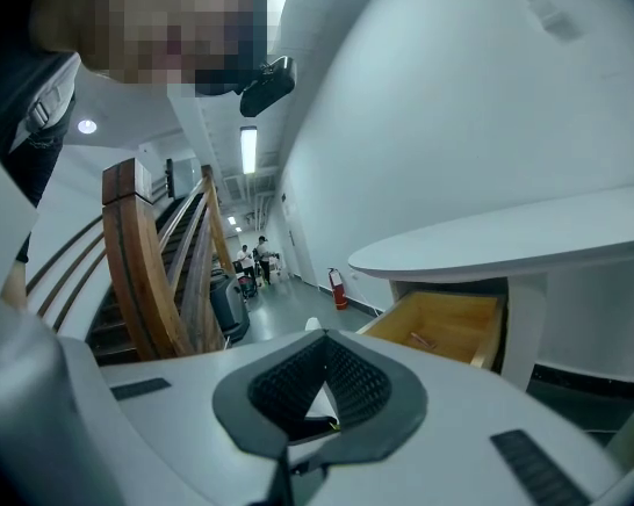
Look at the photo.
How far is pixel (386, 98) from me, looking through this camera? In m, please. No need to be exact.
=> 0.72 metres
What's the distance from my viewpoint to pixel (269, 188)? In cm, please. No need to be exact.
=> 391 centimetres
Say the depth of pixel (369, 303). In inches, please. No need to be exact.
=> 61 inches
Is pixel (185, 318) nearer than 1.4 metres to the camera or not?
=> yes
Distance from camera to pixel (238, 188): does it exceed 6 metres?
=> no
